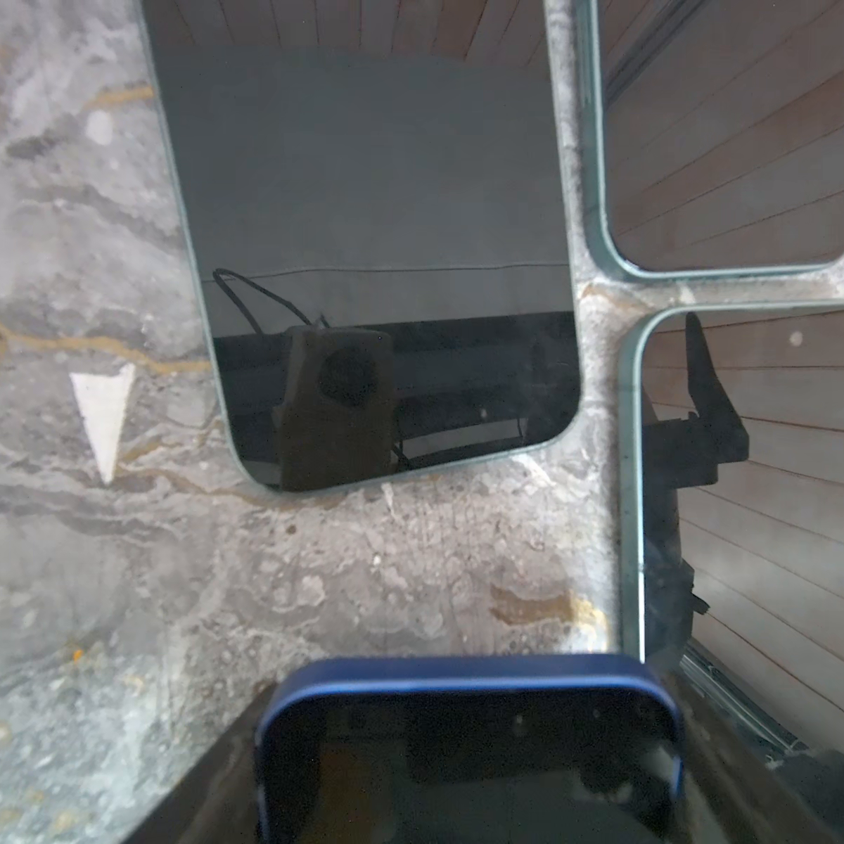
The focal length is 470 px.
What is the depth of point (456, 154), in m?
0.090
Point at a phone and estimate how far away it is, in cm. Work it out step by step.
Pixel: (363, 138)
Edges: (190, 249), (563, 209)
Apparent size = sqrt((563 - 190)^2 + (249 - 209)^2) = 375 px
True size ≈ 6.9 cm
Depth = focal length * true size / apparent size = 470 * 6.9 / 375 = 8.6 cm
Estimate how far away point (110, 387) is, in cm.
8.0
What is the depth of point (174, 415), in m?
0.082
